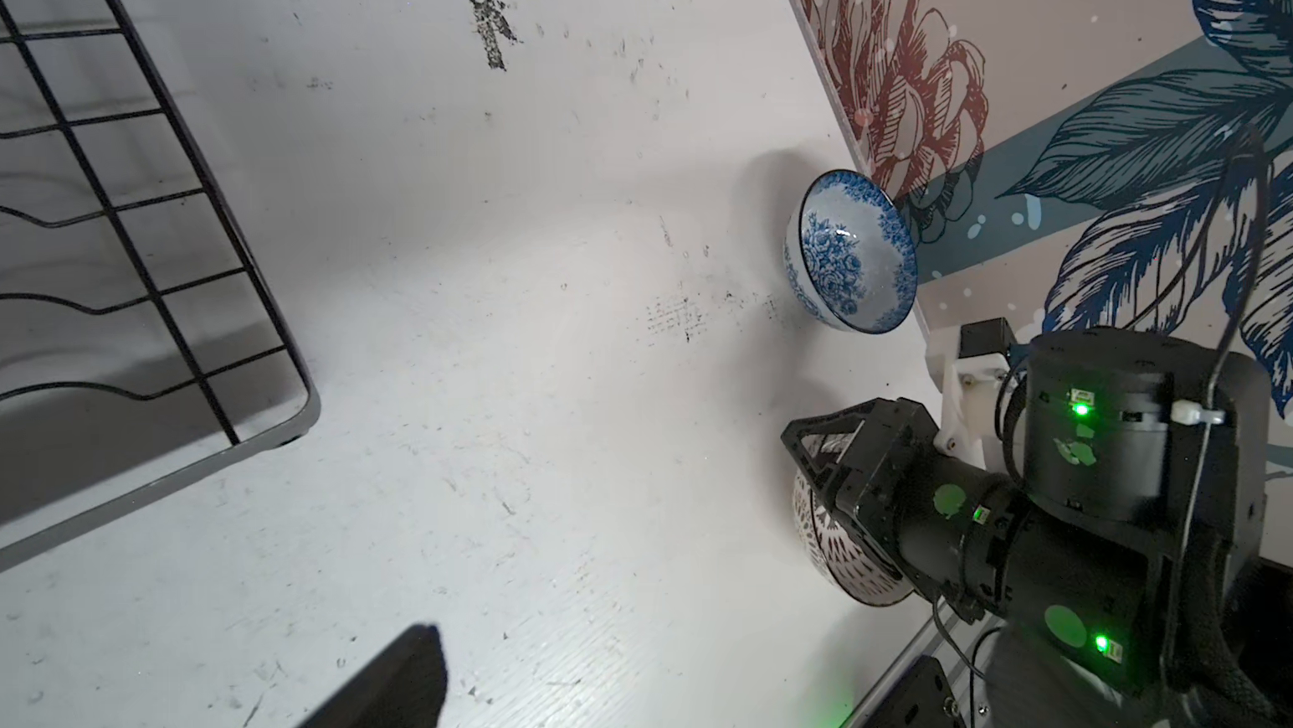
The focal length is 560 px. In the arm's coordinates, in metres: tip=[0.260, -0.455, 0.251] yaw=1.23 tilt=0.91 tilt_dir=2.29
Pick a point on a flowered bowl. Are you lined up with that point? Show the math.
Flowered bowl: at (846, 245)
Where the gripper would land if lowered vertically: (455, 560)
Offset right in the picture ≈ 0.268 m
Offset up in the picture ≈ 0.216 m
Picture right, in the arm's axes = (cos(yaw), sin(yaw)) = (cos(1.23), sin(1.23)) = (0.334, 0.942)
Picture up, in the arm's axes = (-sin(yaw), cos(yaw)) = (-0.942, 0.334)
Move = offset right * picture right + offset up * picture up = 0.268 * (0.334, 0.942) + 0.216 * (-0.942, 0.334) = (-0.114, 0.325) m
Goal = tip + move = (0.260, -0.455) + (-0.114, 0.325) = (0.146, -0.130) m
Distance to move = sqrt((-0.114)^2 + 0.325^2) = 0.344 m
Lined up (within 0.02 m)? 0.344 >= 0.02, so no
